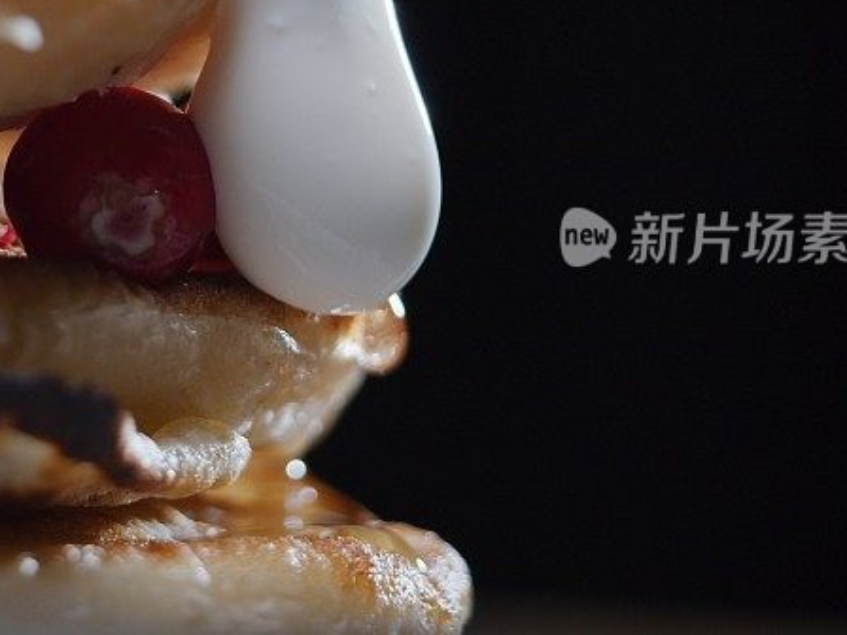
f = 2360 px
the red cranberry berry near <112, 184> span across = 1.3 centimeters
the red cranberry berry near <112, 184> camera range = 14.1 centimeters
